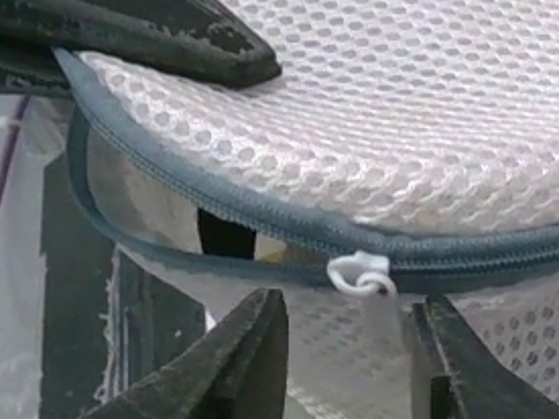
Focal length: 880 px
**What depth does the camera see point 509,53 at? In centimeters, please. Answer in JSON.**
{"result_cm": 17.2}

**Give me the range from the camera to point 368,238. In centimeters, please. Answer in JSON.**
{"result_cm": 14.3}

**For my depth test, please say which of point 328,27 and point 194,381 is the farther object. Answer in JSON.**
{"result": "point 328,27"}

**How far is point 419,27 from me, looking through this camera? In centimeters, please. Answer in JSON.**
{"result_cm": 17.9}

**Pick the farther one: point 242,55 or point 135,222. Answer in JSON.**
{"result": "point 135,222"}

